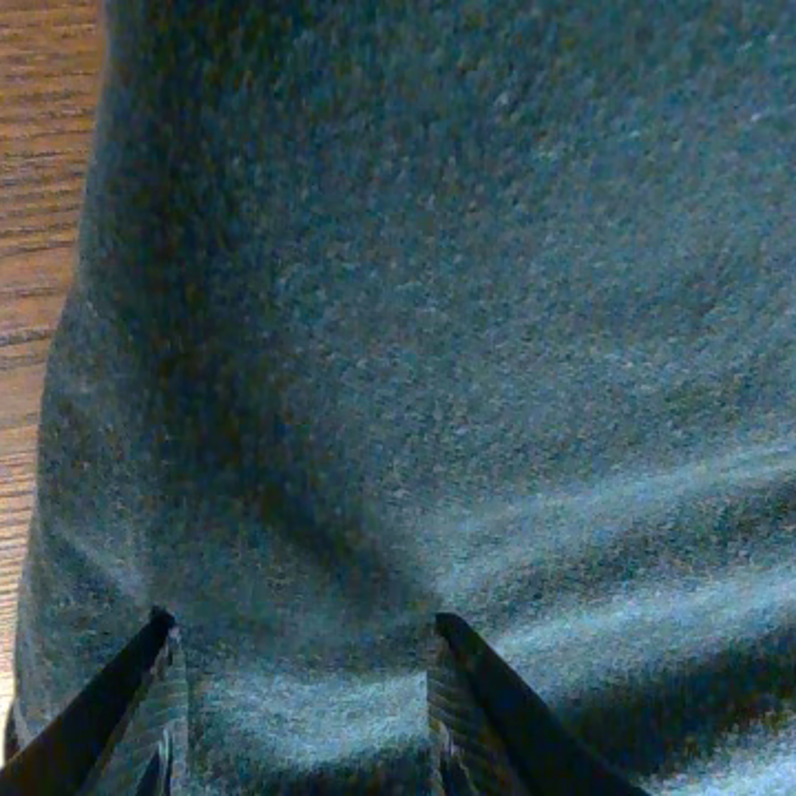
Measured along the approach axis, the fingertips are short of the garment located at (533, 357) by 3 centimetres.
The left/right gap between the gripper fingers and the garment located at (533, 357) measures 3 centimetres right.
